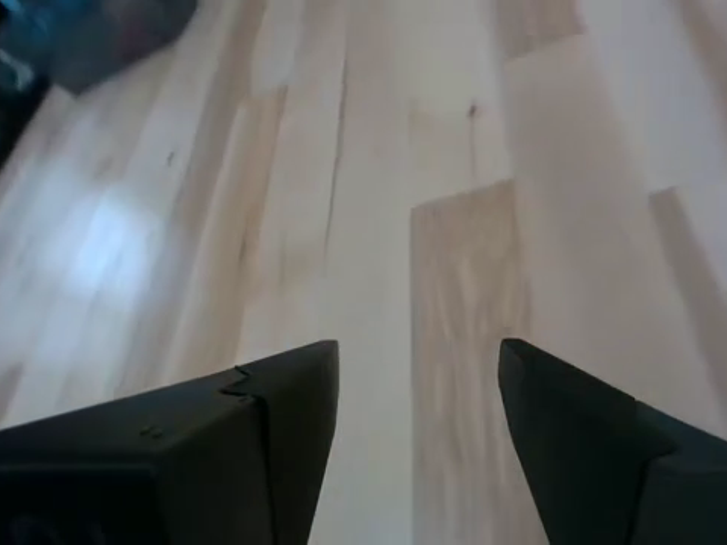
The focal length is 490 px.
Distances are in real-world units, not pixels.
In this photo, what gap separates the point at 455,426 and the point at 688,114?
5.73 inches

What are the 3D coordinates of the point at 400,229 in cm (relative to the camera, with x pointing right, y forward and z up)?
(1.7, 22.1, 1.9)

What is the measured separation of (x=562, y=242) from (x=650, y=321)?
4.2 centimetres

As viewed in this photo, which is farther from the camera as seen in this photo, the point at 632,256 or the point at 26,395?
the point at 26,395

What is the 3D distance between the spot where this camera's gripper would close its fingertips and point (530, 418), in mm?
29

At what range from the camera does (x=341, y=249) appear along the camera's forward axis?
0.761 ft

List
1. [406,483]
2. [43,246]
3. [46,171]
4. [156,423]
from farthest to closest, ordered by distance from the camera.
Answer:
[46,171] → [43,246] → [406,483] → [156,423]

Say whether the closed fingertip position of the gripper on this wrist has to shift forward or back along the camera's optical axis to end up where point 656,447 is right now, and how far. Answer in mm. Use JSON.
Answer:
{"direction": "back", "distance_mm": 50}

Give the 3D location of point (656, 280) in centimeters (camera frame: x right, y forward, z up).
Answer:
(9.5, 15.7, -0.3)

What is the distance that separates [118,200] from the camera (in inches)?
14.59

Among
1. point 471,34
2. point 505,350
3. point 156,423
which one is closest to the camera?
point 156,423

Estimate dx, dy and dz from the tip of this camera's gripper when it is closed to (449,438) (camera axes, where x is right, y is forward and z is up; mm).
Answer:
(16, 54, -35)

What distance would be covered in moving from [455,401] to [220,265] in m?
0.157

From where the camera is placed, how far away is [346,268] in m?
0.225

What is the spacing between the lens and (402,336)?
192 millimetres

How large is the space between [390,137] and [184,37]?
34.5 cm

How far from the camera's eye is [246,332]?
0.233 metres

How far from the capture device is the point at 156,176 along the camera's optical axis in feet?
1.185

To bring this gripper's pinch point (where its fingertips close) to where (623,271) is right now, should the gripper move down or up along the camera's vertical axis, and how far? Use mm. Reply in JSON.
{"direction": "up", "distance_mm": 20}

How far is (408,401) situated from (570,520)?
0.338 feet

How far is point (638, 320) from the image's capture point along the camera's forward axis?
0.503 ft

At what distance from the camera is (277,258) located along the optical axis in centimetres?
25.0

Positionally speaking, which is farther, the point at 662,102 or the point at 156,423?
the point at 662,102

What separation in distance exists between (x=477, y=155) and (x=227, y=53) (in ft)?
0.938

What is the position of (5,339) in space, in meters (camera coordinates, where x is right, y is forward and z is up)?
(-0.251, 0.344, -0.047)

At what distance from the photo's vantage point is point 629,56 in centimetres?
20.9

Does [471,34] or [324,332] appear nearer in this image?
[324,332]
